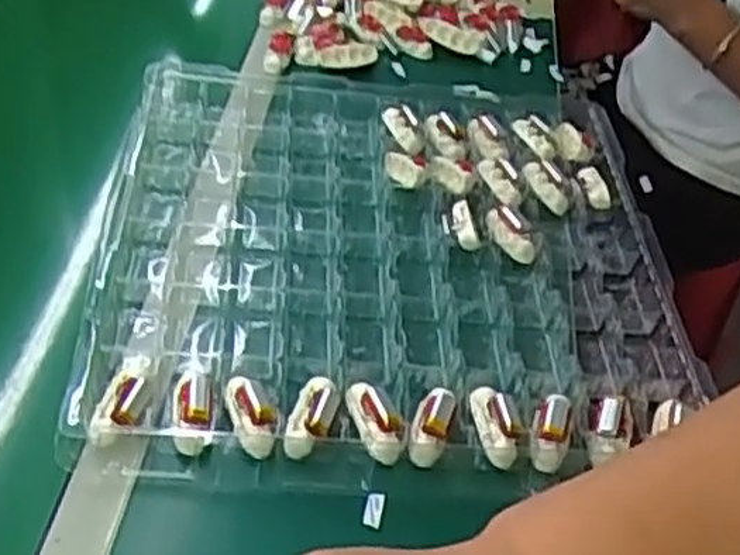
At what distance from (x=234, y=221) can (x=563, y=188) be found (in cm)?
29.2

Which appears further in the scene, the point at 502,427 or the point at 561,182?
the point at 561,182

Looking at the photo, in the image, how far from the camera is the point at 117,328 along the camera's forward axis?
689 millimetres

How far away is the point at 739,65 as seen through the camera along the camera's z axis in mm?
943

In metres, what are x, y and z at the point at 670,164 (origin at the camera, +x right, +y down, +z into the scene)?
(0.353, -0.134, 1.133)

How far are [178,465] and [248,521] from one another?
5.9cm

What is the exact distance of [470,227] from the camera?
0.783 m

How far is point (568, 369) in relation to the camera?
2.282 ft

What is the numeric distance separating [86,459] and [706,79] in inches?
31.25

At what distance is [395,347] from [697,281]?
26.27 inches

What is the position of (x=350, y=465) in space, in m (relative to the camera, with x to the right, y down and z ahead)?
(-0.013, 0.124, 0.627)

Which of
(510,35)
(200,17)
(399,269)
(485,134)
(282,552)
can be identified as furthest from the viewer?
(200,17)

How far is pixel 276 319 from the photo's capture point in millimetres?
717

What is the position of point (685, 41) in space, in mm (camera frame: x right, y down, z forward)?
(336, -252, 1026)

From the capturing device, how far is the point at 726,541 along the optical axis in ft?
1.134

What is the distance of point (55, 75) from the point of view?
1297mm

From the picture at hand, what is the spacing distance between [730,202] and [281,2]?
0.558m

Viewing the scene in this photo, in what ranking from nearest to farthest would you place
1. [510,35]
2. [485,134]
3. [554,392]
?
[554,392] → [485,134] → [510,35]

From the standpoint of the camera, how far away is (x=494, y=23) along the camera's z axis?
1058 mm

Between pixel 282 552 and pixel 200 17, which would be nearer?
pixel 282 552

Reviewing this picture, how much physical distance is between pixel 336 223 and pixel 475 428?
21.9cm

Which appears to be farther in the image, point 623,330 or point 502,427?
point 623,330

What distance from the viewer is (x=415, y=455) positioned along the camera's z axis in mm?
633
